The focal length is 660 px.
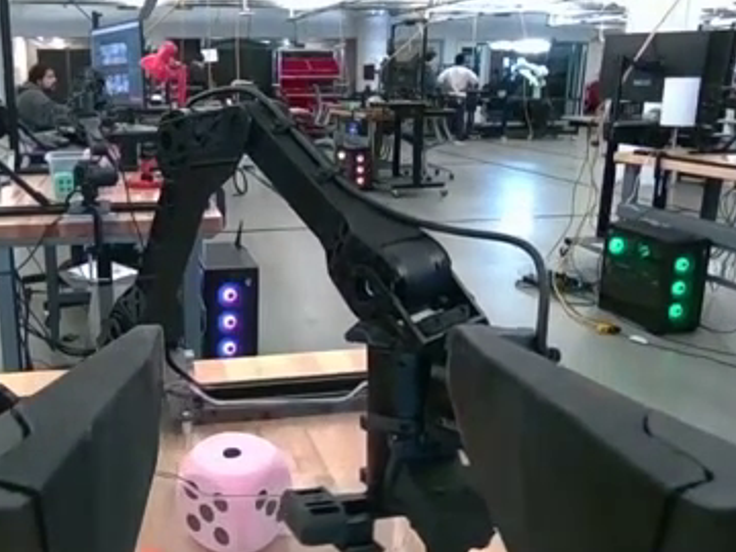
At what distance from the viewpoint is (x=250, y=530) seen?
571 mm

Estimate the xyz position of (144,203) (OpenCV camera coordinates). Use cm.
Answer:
(-71.4, -23.1, 203.7)

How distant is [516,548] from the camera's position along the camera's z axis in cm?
9.3

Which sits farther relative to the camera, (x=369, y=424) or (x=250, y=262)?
(x=250, y=262)

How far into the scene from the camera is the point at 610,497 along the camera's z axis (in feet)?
0.241

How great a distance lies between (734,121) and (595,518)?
435.5 cm

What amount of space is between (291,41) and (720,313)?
3.747 m

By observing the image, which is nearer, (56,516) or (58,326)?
(56,516)

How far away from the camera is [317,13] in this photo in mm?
5534

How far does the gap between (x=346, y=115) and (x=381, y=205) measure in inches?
216.34

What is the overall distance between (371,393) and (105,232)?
5.258 ft

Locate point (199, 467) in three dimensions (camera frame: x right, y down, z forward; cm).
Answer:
(-14.8, 16.8, 57.6)

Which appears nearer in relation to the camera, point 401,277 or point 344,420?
point 401,277

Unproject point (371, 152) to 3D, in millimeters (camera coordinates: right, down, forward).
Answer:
(11, -1104, 5970)

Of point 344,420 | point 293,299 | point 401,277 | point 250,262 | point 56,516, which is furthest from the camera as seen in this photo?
point 293,299

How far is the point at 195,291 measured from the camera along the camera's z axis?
247.5cm

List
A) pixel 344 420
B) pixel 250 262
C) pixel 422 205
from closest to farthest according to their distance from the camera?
1. pixel 344 420
2. pixel 250 262
3. pixel 422 205

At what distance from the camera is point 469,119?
624.2 centimetres

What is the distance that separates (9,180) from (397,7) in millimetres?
4299

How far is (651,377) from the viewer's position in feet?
10.039

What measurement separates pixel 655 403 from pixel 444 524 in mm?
2604

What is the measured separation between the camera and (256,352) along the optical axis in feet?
9.161

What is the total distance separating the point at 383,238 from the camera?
1.635 ft
